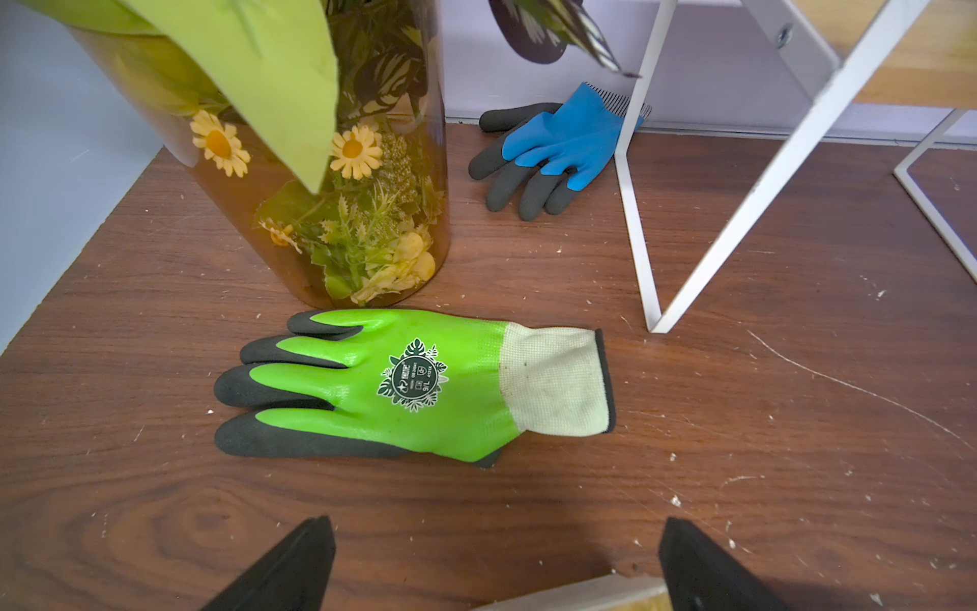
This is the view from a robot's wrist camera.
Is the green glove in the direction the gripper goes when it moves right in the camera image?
no
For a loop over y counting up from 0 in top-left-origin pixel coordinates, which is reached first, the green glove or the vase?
the vase
